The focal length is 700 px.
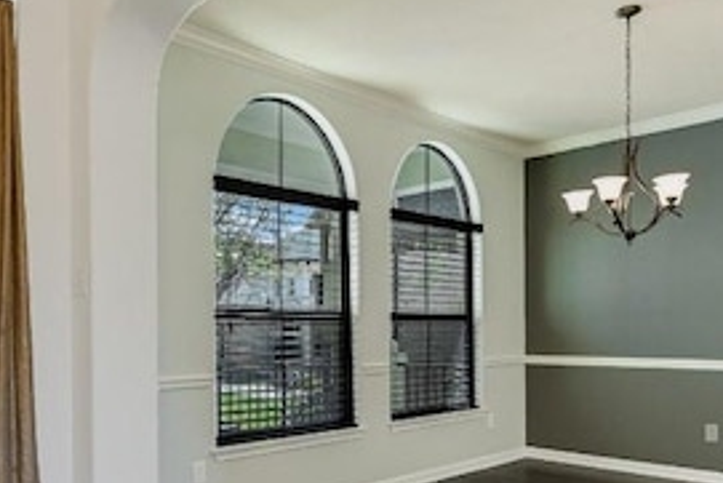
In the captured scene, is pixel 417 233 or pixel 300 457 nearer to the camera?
pixel 300 457

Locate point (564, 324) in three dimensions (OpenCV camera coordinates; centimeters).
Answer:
(166, 73, 598)

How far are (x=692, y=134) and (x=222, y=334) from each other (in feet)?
12.5

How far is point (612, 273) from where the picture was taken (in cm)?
578

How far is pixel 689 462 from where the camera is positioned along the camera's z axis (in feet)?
17.1

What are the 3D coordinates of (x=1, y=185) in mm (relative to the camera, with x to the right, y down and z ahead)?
(-1381, -206, 2573)

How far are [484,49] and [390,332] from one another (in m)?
1.88

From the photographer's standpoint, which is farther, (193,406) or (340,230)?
(340,230)

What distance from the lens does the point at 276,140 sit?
14.2ft

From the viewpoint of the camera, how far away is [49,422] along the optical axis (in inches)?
105

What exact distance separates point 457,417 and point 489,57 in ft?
8.57

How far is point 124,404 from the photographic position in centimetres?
274

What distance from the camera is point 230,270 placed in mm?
3959

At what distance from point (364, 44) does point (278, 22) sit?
0.53m

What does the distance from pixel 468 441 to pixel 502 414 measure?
544mm

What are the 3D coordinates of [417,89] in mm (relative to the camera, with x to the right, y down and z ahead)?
(334, -958, 4823)

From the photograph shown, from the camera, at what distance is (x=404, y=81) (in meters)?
4.66

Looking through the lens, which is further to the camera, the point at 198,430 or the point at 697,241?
the point at 697,241

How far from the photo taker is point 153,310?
2.89m

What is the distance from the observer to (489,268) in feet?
19.2

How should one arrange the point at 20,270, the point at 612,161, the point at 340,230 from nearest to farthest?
the point at 20,270, the point at 340,230, the point at 612,161

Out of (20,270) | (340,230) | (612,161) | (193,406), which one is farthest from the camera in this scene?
(612,161)

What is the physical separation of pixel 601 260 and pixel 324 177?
2545 mm
